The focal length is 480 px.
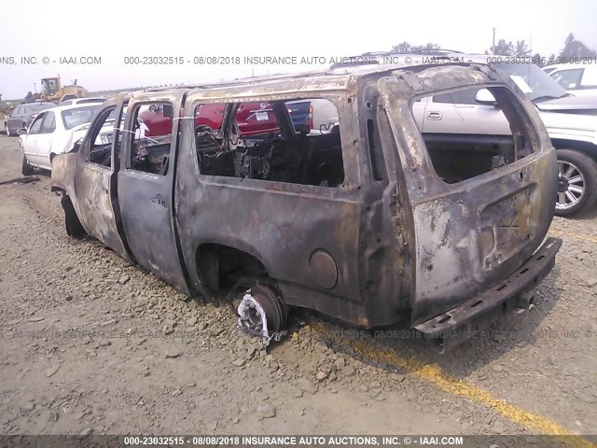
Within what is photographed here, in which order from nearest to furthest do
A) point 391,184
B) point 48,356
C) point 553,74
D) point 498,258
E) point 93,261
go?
point 391,184
point 498,258
point 48,356
point 93,261
point 553,74

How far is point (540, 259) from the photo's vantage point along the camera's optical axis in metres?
3.28

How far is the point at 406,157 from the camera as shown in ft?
8.14

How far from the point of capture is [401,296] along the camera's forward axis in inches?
102

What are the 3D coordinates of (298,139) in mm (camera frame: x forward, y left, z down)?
(4266, 4, -754)

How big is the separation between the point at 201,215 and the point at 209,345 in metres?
0.97

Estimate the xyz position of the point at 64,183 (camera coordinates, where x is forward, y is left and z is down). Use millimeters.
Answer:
(5363, 2623, -456)

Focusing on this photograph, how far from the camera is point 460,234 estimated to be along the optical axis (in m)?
2.62

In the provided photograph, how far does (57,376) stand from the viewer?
3.24m

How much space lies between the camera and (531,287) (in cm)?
305

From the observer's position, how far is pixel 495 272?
291cm

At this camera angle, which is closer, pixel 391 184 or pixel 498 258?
pixel 391 184

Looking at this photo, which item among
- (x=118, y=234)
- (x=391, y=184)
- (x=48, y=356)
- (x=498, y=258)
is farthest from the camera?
(x=118, y=234)

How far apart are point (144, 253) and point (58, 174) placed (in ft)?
7.15

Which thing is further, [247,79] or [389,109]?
[247,79]

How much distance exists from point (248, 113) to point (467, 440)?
415 cm

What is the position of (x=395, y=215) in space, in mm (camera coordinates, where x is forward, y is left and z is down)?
(2471, -499, -46)

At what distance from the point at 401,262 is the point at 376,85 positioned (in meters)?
0.96

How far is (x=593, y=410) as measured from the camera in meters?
2.61

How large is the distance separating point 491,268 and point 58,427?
2.71 m

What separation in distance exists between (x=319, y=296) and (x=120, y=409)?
1385 millimetres

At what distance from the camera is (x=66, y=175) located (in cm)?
529
